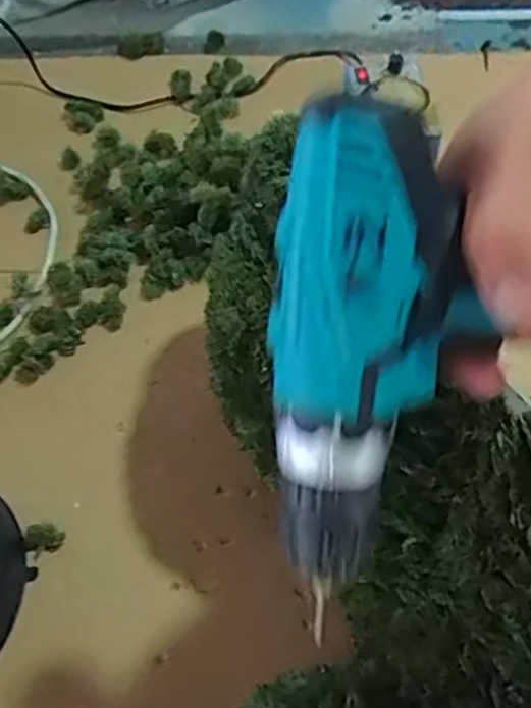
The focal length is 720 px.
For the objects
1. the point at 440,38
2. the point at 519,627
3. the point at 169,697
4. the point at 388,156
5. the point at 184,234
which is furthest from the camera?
the point at 440,38

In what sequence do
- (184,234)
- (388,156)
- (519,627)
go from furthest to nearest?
1. (184,234)
2. (519,627)
3. (388,156)

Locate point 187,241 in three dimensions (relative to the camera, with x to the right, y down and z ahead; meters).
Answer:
(-0.081, -0.116, 0.748)

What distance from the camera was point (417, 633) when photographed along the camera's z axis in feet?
1.23

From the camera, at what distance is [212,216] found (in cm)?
74.1

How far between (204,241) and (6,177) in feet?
0.91

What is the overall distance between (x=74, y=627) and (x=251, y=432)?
0.22 meters

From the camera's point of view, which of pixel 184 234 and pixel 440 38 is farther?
pixel 440 38

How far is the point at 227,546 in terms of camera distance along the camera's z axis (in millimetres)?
592

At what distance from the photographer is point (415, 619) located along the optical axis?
379 mm

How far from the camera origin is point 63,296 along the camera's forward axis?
0.75 m

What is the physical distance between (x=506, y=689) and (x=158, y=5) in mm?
1012

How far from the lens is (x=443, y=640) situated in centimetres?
36.6

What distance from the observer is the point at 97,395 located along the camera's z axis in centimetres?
69.5

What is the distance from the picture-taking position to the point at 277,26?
3.410 feet

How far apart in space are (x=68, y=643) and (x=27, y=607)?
0.05 meters

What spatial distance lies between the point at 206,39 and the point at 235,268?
0.66 metres

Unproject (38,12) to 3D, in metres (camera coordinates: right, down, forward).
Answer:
(-0.333, -0.500, 1.053)

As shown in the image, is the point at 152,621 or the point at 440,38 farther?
the point at 440,38

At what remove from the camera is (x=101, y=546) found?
59.7 cm

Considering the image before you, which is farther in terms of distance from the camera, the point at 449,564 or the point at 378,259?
the point at 449,564

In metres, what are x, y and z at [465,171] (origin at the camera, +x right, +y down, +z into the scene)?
(0.073, -0.067, 0.263)

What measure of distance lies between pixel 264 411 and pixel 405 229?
0.23m
